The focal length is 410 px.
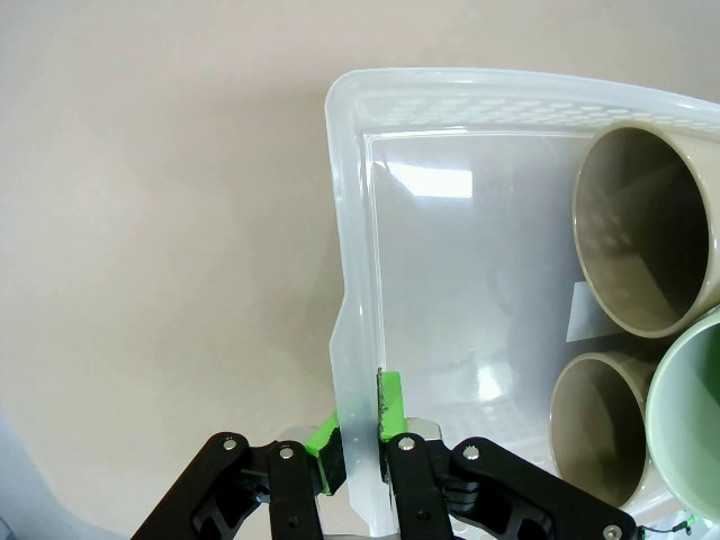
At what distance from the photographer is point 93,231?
0.213 meters

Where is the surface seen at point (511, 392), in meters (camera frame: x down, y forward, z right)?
(0.071, 0.232, 0.093)

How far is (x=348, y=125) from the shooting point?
4.10 inches

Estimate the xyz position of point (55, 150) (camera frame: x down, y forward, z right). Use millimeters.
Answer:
(-78, 195, -189)

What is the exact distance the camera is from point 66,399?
262 millimetres

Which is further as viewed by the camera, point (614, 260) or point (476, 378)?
point (476, 378)

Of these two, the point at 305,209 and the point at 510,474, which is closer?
the point at 510,474

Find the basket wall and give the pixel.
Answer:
(348, 225)

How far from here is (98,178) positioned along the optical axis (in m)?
0.201

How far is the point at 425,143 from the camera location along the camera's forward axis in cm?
18.3

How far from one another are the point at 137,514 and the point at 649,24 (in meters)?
0.555

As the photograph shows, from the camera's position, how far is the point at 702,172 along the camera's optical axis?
0.100 meters

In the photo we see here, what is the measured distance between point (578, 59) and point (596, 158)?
6.1cm

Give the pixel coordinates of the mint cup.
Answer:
(691, 416)

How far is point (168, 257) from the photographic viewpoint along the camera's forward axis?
0.216 metres

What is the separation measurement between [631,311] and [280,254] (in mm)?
179

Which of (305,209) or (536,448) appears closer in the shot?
(305,209)

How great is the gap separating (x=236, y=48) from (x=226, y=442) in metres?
0.177

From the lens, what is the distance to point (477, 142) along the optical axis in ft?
0.597
